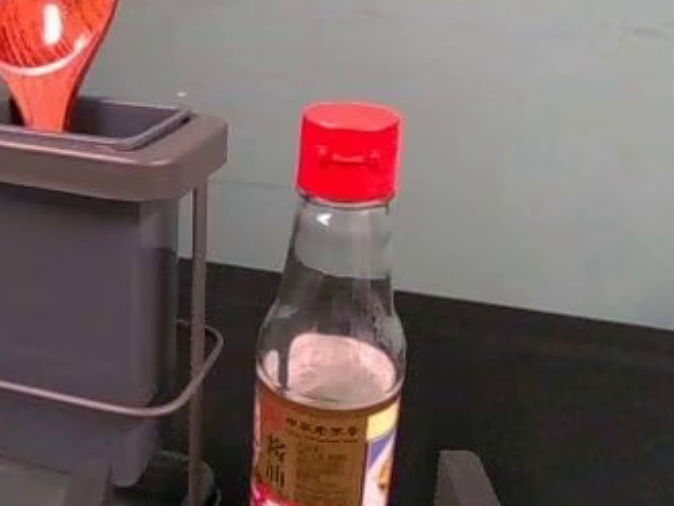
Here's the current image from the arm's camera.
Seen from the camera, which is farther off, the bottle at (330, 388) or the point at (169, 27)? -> The point at (169, 27).
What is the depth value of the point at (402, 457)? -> Roughly 0.377 m.
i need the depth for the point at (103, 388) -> Roughly 0.249 m.
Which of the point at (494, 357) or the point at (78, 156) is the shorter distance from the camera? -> The point at (78, 156).
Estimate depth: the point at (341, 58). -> Roughly 0.776 m.
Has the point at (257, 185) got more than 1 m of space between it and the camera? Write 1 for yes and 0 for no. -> 0
